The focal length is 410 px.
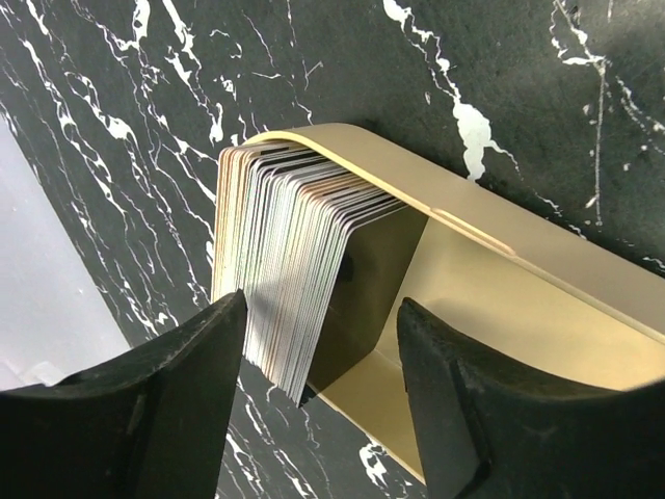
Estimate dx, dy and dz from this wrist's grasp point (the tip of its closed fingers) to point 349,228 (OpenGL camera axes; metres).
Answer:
(0.009, 0.026, 0.034)

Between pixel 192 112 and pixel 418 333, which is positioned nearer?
pixel 418 333

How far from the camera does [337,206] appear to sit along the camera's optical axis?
11.8 cm

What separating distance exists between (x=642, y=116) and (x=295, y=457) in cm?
27.8

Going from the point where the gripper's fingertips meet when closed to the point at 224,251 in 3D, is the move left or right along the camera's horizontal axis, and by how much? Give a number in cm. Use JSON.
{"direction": "left", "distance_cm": 3.5}

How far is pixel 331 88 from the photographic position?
0.554 feet

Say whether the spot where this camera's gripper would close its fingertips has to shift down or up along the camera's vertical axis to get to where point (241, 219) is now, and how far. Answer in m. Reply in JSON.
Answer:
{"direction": "up", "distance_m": 0.030}

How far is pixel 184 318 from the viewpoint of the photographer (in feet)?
1.031

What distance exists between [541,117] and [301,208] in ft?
0.266

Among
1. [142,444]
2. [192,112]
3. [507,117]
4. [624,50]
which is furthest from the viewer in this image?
[192,112]

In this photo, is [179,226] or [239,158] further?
[179,226]

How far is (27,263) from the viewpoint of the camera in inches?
15.43

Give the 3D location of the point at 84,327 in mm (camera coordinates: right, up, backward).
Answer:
(-240, -75, -403)

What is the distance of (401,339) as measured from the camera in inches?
5.31

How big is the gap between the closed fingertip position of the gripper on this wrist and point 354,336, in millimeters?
27

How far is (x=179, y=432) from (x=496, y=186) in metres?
0.124

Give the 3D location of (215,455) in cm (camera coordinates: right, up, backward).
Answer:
(-3.0, -5.5, -11.0)

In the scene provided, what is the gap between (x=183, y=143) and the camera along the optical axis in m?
0.240

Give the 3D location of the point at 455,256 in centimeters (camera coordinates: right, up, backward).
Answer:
(5.1, -0.2, -15.9)

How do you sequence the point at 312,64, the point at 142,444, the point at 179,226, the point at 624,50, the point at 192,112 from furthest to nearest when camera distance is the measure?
the point at 179,226 > the point at 192,112 > the point at 312,64 > the point at 624,50 > the point at 142,444

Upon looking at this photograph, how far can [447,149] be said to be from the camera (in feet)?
0.489

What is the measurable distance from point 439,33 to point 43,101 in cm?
33.6

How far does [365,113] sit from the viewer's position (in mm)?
164

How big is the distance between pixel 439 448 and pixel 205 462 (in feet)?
0.185

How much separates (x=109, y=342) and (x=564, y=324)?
0.409m

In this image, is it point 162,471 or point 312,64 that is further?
point 312,64

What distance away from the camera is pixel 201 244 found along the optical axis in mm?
265
